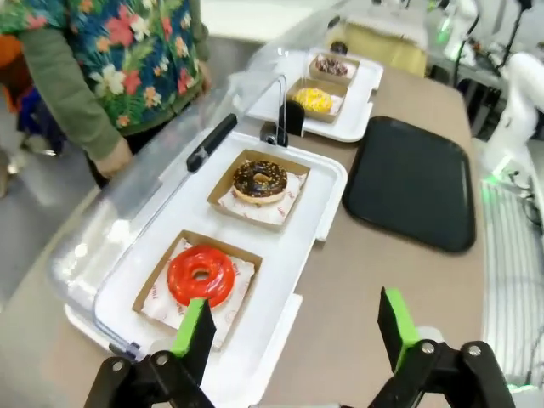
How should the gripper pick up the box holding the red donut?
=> Gently by its sides, keeping it level
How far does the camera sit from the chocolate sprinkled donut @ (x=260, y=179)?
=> approx. 535 millimeters
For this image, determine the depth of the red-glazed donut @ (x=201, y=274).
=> approx. 427 millimeters
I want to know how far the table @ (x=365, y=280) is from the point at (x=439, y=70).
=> approx. 1592 millimeters
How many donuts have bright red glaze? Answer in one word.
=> One
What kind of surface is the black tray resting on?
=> The black tray is resting on a plain tan or brownish tabletop.
